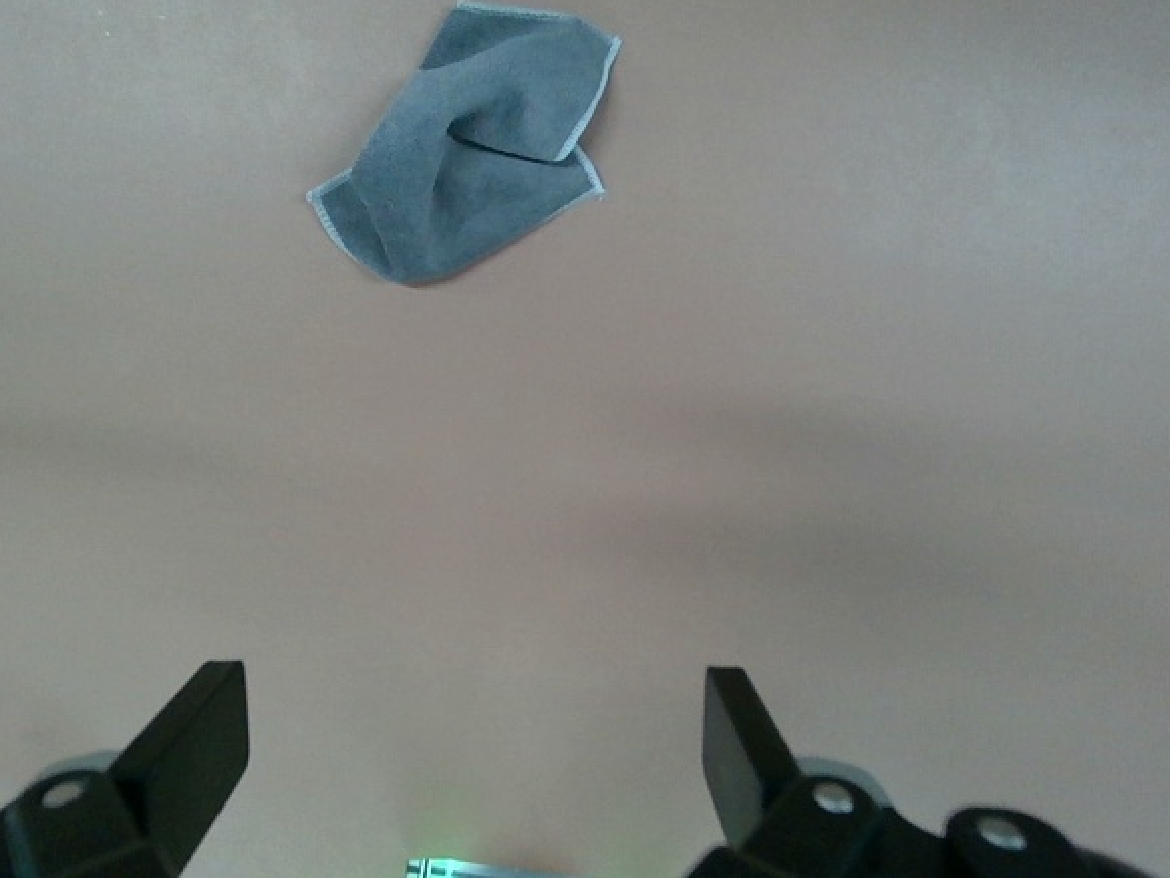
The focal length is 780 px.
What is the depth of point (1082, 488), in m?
0.587
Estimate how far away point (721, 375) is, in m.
0.566
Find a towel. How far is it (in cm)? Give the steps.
Location: (474, 162)
Opposite edges: (390, 278), (588, 24)
Apparent size = √((588 − 390)² + (278 − 24)²) = 322 px
True size ≈ 21.3 cm
Depth = focal length × true size ÷ apparent size = 780 × 21.3 ÷ 322 = 51.6 cm
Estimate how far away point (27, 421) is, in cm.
57.7
